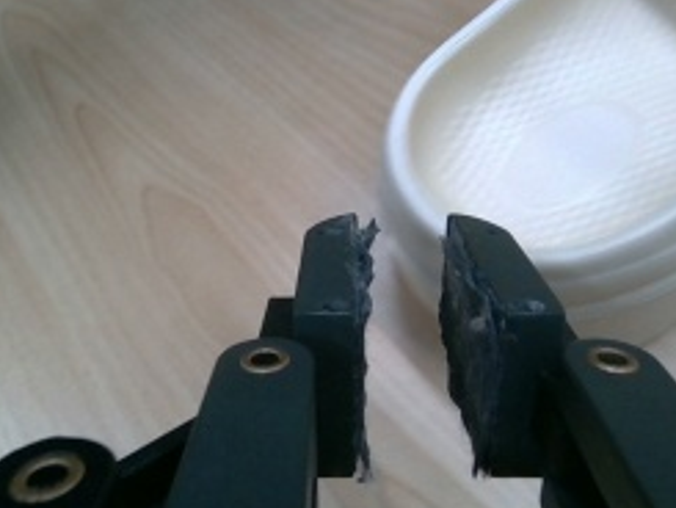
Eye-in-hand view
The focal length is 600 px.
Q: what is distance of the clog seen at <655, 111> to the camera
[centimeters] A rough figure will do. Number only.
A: 18
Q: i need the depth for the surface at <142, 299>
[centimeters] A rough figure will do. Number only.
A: 19
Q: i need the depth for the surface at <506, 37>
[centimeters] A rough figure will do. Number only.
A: 19
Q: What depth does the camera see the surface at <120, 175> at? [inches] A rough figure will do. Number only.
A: 9
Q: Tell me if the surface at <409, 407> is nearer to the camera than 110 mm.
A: No
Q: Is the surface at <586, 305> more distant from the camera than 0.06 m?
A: Yes
